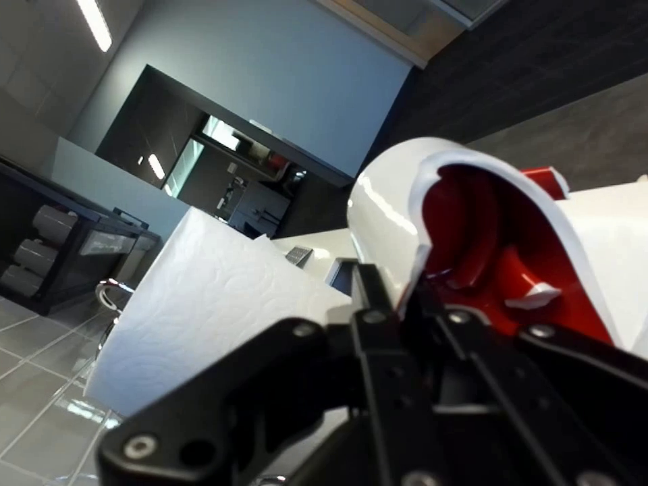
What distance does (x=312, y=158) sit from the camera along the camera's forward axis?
444.4 cm

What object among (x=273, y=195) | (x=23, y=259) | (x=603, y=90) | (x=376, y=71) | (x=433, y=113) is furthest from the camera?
(x=273, y=195)

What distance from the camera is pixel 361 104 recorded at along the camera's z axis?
4.521 meters

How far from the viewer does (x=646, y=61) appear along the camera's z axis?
1.847m

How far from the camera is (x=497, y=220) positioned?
0.656 ft

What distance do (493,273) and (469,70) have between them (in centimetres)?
366.0

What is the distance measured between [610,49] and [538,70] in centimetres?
48.6

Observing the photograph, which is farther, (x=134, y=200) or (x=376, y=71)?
(x=376, y=71)

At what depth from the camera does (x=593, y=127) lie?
1.930 metres

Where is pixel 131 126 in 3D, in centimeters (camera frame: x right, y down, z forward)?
(-168.5, -102.1, 425.4)

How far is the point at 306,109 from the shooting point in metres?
4.389

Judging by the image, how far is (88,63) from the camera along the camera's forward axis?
362.1cm

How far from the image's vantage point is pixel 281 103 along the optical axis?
4.329 metres

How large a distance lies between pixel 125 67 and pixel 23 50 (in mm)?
1209

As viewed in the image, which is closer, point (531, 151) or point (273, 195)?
point (531, 151)

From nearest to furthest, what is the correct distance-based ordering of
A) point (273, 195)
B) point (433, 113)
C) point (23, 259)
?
point (23, 259) → point (433, 113) → point (273, 195)

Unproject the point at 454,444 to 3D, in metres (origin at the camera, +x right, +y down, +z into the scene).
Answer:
(0.023, 0.035, 0.088)

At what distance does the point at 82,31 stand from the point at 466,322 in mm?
3958

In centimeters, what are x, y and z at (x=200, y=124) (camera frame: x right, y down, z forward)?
(-143.9, -137.3, 566.6)

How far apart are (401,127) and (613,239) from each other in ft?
13.315

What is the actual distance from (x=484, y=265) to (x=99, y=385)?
222 millimetres

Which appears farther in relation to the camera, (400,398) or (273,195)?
(273,195)

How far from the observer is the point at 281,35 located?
430.7 centimetres
